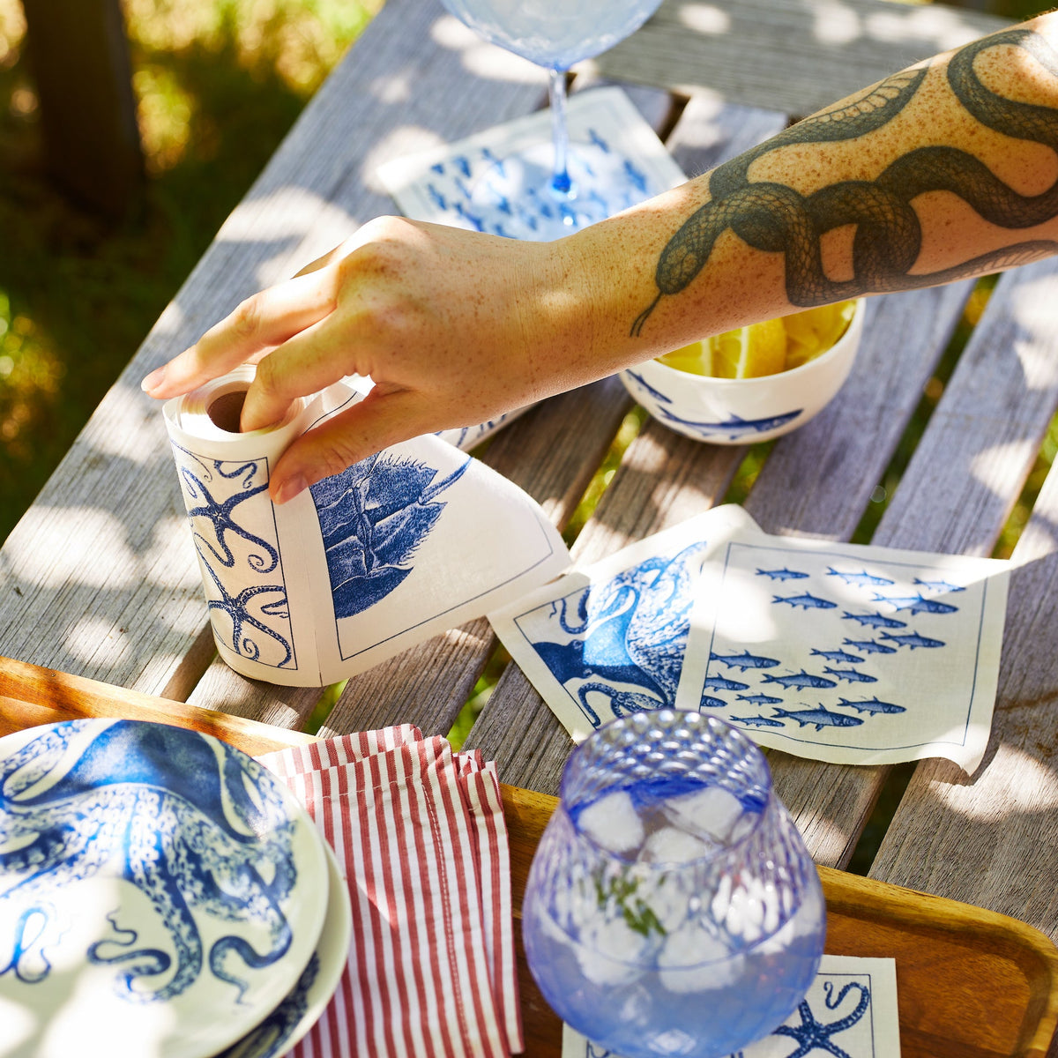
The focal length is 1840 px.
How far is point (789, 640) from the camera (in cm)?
79.2
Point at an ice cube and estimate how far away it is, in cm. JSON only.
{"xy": [705, 813], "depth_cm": 62.6}
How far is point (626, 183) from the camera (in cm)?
97.3
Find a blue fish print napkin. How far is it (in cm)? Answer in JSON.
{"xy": [847, 650], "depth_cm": 78.7}
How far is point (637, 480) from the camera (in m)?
0.869
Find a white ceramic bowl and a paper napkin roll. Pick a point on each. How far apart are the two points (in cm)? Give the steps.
White ceramic bowl: pixel (745, 396), depth ≈ 83.2 cm
Paper napkin roll: pixel (343, 539), depth ≈ 75.5 cm
Offset across the image ≈ 18.5 cm
Depth offset = 83.2 − 75.5 = 7.7 cm
Total distance = √(offset across the image² + depth offset²) = √(18.5² + 7.7²) = 20.0 cm
